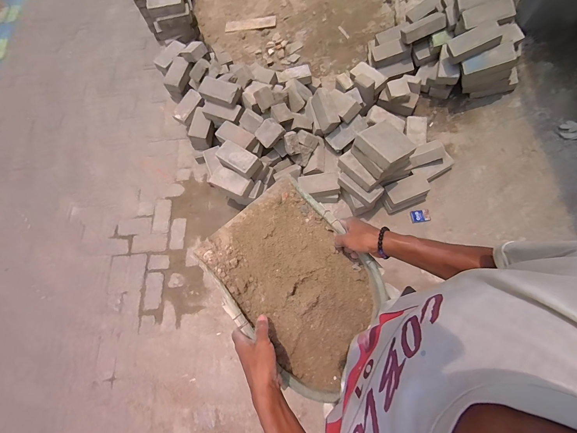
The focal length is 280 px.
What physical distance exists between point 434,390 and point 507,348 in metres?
0.06

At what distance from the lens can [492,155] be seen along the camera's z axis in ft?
4.47

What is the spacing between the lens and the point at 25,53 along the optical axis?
1.97 metres

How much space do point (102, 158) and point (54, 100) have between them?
60.8cm

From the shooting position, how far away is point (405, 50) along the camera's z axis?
148.0 centimetres

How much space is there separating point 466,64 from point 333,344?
148.2cm

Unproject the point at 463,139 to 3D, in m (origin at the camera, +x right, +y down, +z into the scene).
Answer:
(0.910, -0.403, 1.450)

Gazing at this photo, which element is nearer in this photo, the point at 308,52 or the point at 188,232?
the point at 188,232

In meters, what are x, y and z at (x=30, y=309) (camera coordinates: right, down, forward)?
(-1.339, 0.482, 1.449)

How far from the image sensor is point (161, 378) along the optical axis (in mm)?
1305

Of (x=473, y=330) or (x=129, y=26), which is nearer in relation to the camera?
(x=473, y=330)

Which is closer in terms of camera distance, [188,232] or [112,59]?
[188,232]

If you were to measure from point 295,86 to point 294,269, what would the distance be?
4.346ft

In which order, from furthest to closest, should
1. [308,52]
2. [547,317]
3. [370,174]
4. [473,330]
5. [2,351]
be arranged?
[308,52] > [2,351] > [370,174] > [473,330] > [547,317]

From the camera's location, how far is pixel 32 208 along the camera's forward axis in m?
1.65

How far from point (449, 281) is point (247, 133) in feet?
4.24

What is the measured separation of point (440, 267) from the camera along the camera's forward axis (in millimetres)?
445

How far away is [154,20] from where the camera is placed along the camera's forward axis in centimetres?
163.3

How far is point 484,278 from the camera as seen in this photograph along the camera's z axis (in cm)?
25.9

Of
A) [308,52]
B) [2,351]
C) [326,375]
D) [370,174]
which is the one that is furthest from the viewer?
[308,52]

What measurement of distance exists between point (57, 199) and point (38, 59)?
1119 millimetres

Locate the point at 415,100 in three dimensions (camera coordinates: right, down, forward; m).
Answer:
(0.700, -0.638, 1.538)

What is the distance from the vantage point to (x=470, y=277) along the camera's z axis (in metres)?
0.28
